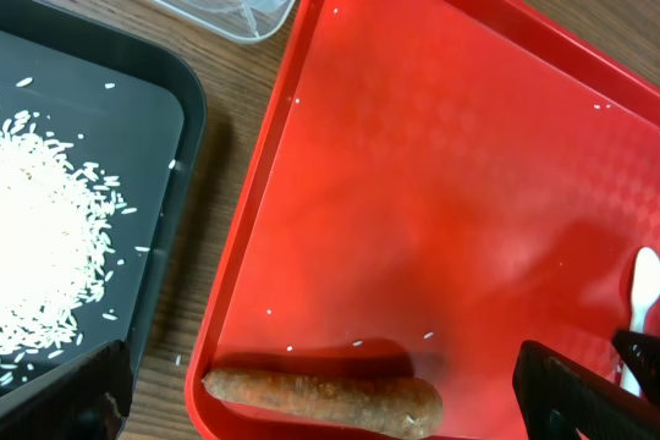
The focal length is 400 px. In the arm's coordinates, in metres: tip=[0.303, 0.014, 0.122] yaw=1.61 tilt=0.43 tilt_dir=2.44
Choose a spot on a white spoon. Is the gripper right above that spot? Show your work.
White spoon: pixel (649, 270)
Going straight down, the gripper lands at: (252, 248)
Gap right in the image: about 0.323 m
Gap up in the image: about -0.035 m
Image right, in the arm's axes = (cos(yaw), sin(yaw)) = (cos(1.61), sin(1.61)) = (-0.039, 0.999)
Image up, in the arm's axes = (-sin(yaw), cos(yaw)) = (-0.999, -0.039)
Move = gap right * image right + gap up * image up = 0.323 * (-0.039, 0.999) + (-0.035) * (-0.999, -0.039) = (0.022, 0.324) m
Target = tip + move = (0.303, 0.014) + (0.022, 0.324) = (0.325, 0.338) m
Length of the move = sqrt(0.022^2 + 0.324^2) = 0.325 m
Lined up (within 0.02 m)? 0.325 >= 0.02, so no
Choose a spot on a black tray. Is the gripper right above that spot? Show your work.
Black tray: pixel (138, 120)
Going straight down, the gripper lands at: (252, 248)
Gap right in the image: about -0.054 m
Gap up in the image: about 0.067 m
Image right, in the arm's axes = (cos(yaw), sin(yaw)) = (cos(1.61), sin(1.61)) = (-0.039, 0.999)
Image up, in the arm's axes = (-sin(yaw), cos(yaw)) = (-0.999, -0.039)
Move = gap right * image right + gap up * image up = -0.054 * (-0.039, 0.999) + 0.067 * (-0.999, -0.039) = (-0.065, -0.057) m
Target = tip + move = (0.303, 0.014) + (-0.065, -0.057) = (0.238, -0.043) m
Length of the move = sqrt((-0.065)^2 + (-0.057)^2) = 0.086 m
Lined up (within 0.02 m)? 0.086 >= 0.02, so no
